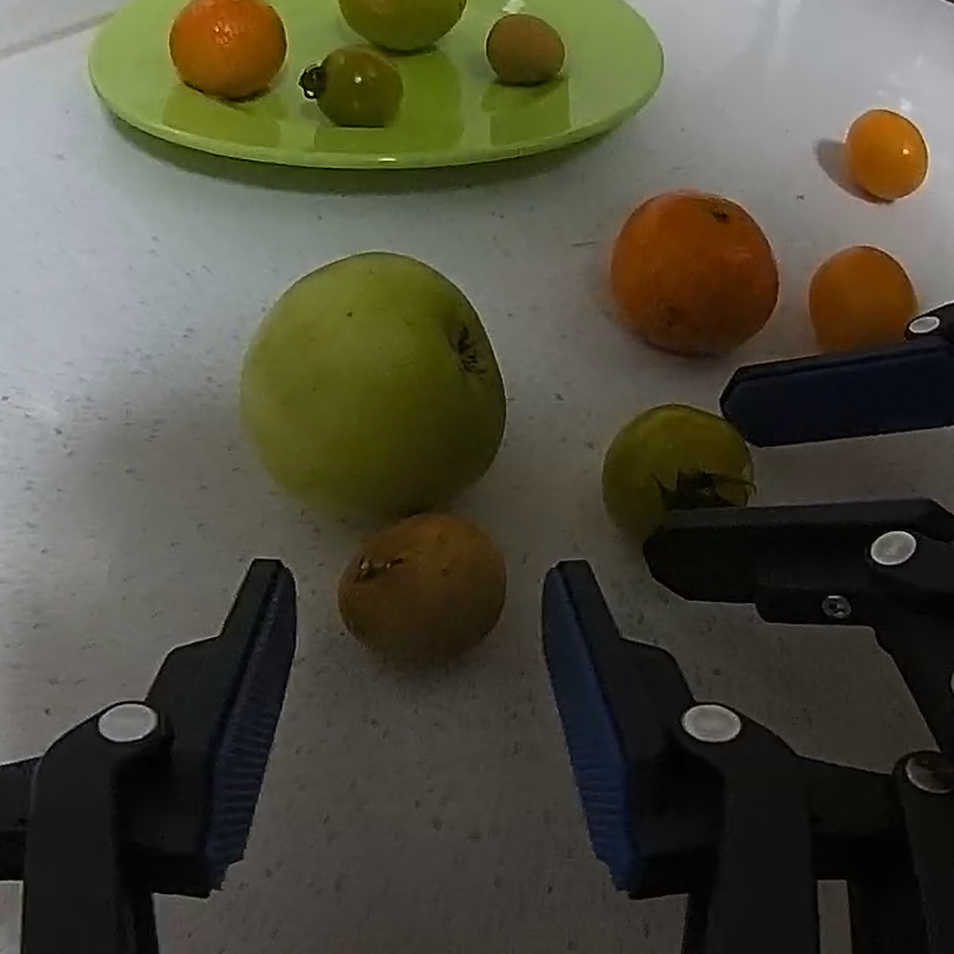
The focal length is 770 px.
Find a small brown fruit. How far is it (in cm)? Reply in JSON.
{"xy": [423, 593], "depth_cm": 11.8}
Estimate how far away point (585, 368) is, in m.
0.182
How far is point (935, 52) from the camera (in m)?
0.376
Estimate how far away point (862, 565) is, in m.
0.095
